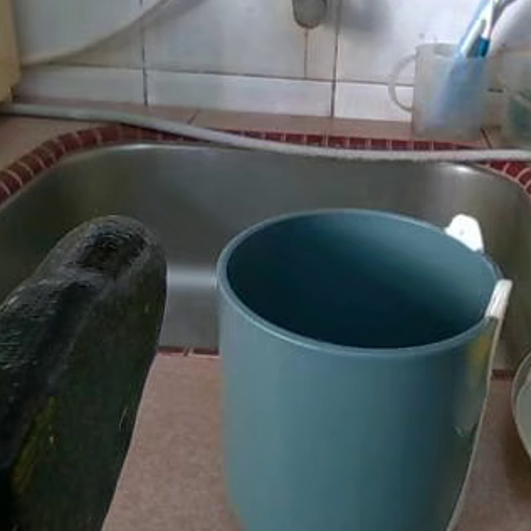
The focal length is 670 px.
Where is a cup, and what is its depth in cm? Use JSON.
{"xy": [360, 316], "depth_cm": 24.0}
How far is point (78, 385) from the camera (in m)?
0.068
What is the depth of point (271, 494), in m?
0.190
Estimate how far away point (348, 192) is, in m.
0.619
